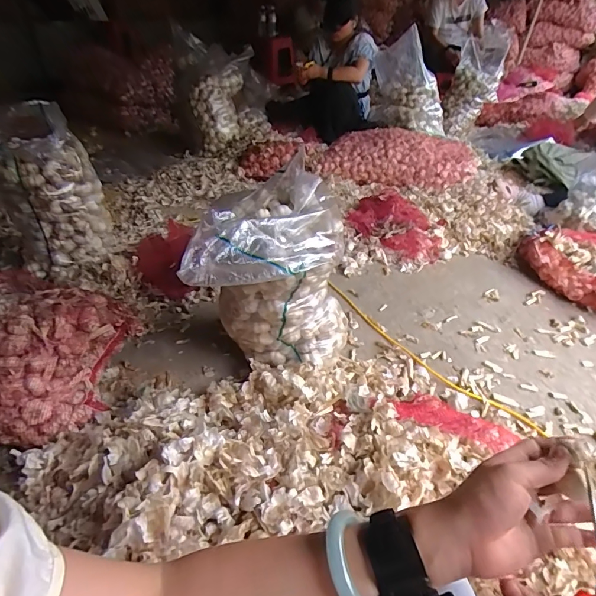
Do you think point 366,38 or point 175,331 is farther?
point 366,38

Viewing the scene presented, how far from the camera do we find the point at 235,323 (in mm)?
938

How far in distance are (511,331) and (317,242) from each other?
797 mm

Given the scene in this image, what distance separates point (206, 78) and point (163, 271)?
1108 mm

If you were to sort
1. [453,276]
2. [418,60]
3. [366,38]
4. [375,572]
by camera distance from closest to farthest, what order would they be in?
[375,572]
[453,276]
[366,38]
[418,60]

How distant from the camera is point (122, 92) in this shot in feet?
7.540

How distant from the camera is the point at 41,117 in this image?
1136 mm

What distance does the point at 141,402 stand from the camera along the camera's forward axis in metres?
0.891

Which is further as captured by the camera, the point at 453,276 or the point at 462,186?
the point at 462,186

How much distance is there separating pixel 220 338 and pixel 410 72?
226.6 centimetres

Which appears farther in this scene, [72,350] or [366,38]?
[366,38]

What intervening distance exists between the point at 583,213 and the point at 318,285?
133.0cm

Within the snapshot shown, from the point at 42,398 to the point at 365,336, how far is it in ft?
2.714

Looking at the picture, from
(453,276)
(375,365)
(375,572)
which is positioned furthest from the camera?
(453,276)

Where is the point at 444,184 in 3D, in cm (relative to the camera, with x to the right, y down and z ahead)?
(70.3, -54.2, 190.7)

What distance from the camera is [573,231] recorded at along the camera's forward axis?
1.584 m

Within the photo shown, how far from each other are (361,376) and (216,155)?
1.520 m

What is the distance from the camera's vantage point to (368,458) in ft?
2.581

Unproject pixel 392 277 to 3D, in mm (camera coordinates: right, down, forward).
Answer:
(345, -75, 1457)

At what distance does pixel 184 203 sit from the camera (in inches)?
72.19

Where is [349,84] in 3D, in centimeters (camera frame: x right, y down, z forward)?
(29.4, -121.4, 226.2)

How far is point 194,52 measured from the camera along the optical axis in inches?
80.99

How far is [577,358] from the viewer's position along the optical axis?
1161mm
